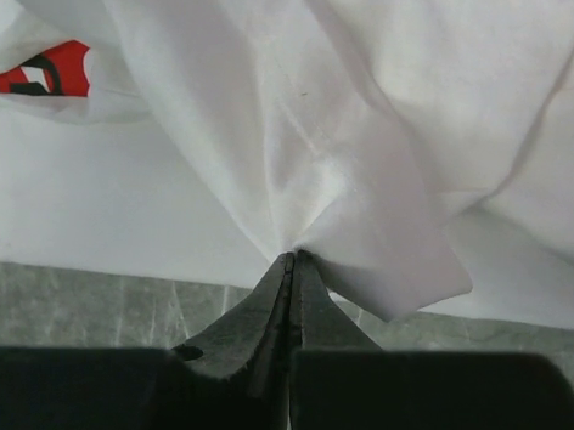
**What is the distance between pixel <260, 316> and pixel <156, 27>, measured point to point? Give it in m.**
0.130

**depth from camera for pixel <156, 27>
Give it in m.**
0.178

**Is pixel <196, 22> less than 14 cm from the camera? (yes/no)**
no

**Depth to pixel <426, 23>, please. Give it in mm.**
163

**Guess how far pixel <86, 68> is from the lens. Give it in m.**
0.268

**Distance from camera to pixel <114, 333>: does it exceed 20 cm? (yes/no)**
yes

